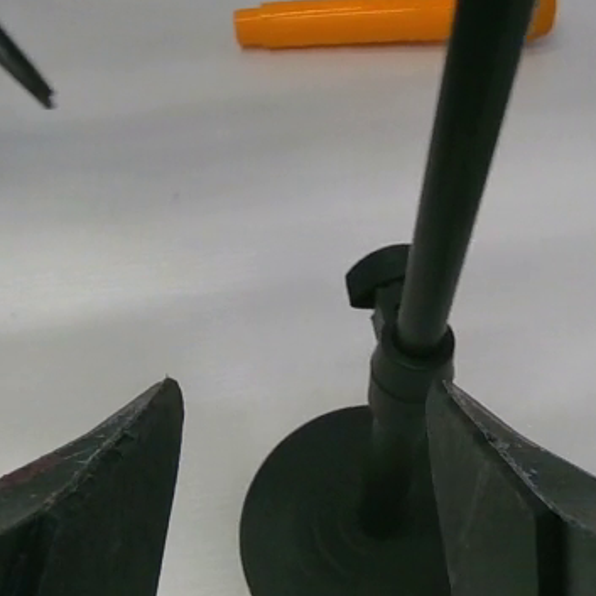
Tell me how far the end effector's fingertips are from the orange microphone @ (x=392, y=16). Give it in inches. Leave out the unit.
15.9

